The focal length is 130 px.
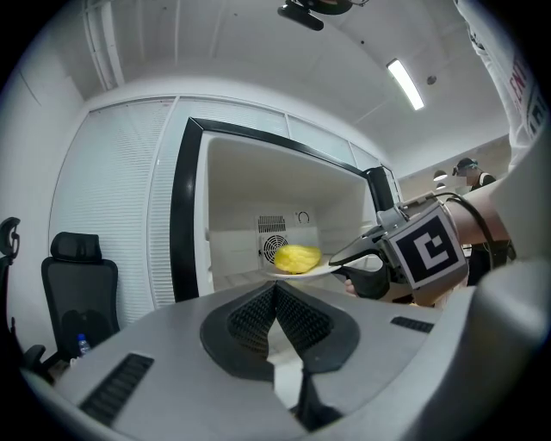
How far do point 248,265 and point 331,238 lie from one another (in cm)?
26.5

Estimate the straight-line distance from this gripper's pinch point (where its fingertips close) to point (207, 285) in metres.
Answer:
0.07

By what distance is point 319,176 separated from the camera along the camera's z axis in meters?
0.25

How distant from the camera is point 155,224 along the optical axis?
576 millimetres

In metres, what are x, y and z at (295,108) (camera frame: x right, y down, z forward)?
(0.246, -1.351, 1.301)

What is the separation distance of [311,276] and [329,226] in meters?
0.24

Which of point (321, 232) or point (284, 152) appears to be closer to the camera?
point (284, 152)

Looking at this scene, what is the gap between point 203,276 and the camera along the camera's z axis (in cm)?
10.8

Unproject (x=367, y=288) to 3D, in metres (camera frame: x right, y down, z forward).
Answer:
(0.137, 0.105, 0.157)

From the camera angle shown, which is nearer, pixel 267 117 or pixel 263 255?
pixel 263 255

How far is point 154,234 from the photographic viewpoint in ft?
1.85

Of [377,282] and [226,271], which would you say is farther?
[226,271]

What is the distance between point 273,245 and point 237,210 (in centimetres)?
13.8

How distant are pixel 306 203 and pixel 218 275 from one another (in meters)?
0.33

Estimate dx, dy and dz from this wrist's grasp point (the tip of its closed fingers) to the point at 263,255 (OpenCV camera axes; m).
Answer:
(-0.040, 0.046, 0.235)

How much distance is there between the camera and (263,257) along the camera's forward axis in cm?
34.3

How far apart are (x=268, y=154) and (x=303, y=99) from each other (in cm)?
209.2

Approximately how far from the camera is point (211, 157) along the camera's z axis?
0.495 ft

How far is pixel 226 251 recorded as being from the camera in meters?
0.31

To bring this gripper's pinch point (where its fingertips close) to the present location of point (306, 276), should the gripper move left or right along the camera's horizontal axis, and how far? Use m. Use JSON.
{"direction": "right", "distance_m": 0.045}

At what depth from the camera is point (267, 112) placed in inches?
43.14

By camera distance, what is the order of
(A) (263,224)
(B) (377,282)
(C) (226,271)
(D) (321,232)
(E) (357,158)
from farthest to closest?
1. (E) (357,158)
2. (D) (321,232)
3. (A) (263,224)
4. (C) (226,271)
5. (B) (377,282)

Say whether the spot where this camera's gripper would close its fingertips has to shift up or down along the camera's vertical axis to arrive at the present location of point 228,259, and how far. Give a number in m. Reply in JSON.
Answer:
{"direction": "down", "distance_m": 0.048}

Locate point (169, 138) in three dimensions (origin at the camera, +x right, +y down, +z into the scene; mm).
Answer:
(-748, -569, 671)

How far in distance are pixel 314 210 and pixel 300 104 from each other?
5.790 ft

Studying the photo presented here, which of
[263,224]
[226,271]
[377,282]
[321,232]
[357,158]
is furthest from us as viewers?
[357,158]

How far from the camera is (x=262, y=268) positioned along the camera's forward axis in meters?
0.33
